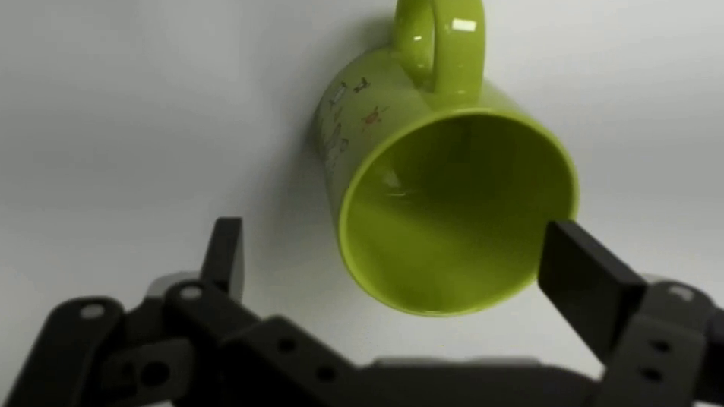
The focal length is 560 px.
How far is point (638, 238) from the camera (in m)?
0.321
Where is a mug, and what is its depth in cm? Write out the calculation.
Location: (454, 200)
Edges: (370, 52), (505, 299)
Size in the image = sqrt((505 - 370)**2 + (299 - 52)**2) = 281 px
Physical size ~ 11.8 cm
Depth = focal length * physical size / size in the image = 560 * 11.8 / 281 = 23.5 cm
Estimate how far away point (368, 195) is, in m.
0.274
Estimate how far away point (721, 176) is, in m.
0.305
